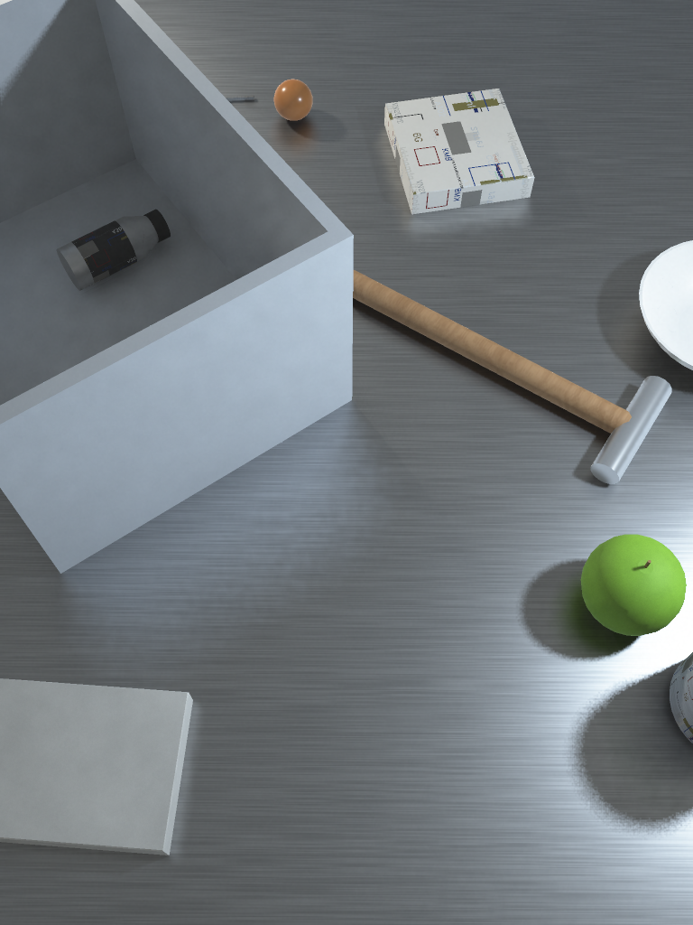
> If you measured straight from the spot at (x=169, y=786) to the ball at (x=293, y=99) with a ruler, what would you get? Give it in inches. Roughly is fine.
28 inches
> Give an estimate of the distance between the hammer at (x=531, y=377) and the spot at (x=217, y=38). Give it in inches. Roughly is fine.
24 inches
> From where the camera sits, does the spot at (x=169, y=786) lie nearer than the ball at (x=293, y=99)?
Yes
